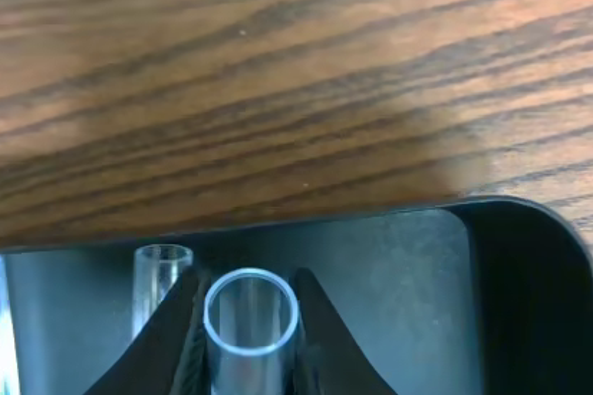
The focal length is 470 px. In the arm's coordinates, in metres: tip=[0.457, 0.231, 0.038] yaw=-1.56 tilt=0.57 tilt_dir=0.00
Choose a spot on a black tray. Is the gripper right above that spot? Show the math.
Black tray: pixel (517, 262)
Where the gripper would land: (264, 237)
Gap right in the image: about 0.070 m
Gap up in the image: about -0.003 m
Image right, in the arm's axes = (cos(yaw), sin(yaw)) = (cos(-1.56), sin(-1.56)) = (0.011, -1.000)
Image up, in the arm's axes = (-sin(yaw), cos(yaw)) = (1.000, 0.011)
Move = gap right * image right + gap up * image up = 0.070 * (0.011, -1.000) + (-0.003) * (1.000, 0.011) = (-0.002, -0.070) m
Target = tip + move = (0.457, 0.231) + (-0.002, -0.070) = (0.455, 0.161) m
Distance to move = sqrt((-0.002)^2 + (-0.070)^2) = 0.070 m
Lined up (within 0.02 m)? 0.070 >= 0.02, so no
